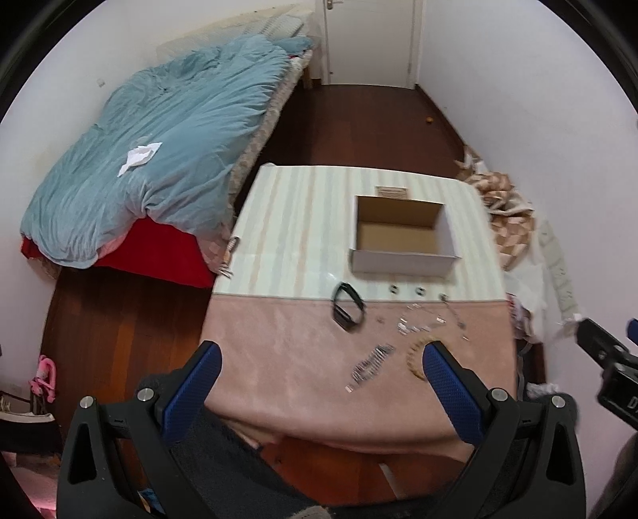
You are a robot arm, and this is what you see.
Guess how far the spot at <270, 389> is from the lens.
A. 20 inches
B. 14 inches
B
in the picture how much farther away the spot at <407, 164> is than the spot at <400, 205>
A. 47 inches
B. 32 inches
B
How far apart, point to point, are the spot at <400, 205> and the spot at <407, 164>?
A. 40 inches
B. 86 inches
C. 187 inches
A
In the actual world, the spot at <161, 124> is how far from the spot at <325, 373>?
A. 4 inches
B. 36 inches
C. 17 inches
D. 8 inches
B
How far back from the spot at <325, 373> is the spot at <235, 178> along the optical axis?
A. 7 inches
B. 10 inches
B
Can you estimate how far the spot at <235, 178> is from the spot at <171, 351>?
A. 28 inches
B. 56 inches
A
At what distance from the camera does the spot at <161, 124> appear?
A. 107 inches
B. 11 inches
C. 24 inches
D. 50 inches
C
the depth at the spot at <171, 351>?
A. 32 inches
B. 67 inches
A
